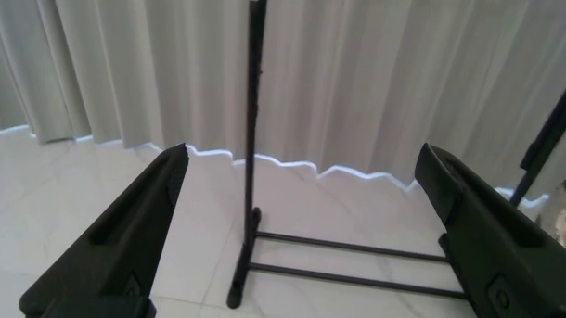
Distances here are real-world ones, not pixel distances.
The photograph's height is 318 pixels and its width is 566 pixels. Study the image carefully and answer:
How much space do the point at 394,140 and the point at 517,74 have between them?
0.520 metres

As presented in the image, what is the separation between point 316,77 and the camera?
130.8 centimetres

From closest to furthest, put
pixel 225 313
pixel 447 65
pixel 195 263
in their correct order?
pixel 225 313 → pixel 195 263 → pixel 447 65

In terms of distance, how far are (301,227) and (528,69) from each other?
1.080 m

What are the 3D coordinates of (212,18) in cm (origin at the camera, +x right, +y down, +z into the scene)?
(-28.6, -57.7, 122.9)

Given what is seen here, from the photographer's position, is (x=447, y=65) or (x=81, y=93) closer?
(x=447, y=65)

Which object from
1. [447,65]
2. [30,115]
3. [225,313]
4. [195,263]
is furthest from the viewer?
[30,115]

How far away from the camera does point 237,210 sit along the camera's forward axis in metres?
1.188

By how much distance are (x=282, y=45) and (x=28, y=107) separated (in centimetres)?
122.2

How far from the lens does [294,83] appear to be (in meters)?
1.322

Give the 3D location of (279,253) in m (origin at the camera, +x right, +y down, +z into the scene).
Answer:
(-0.011, 0.322, 1.018)

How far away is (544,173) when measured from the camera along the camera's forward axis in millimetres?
1372

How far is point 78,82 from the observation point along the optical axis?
1350 mm

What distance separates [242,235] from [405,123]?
869 mm

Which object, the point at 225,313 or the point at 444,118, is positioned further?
the point at 444,118

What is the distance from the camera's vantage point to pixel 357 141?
56.47 inches

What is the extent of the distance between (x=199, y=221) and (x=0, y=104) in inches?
49.56

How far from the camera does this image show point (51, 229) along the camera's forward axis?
3.316ft

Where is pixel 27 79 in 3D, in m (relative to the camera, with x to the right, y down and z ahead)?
(-1.156, -0.362, 1.335)

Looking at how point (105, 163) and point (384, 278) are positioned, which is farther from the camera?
point (105, 163)

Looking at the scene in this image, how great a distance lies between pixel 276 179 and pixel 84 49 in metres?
1.017

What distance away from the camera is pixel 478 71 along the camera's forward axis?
1.199 metres

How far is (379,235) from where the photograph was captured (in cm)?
114.5
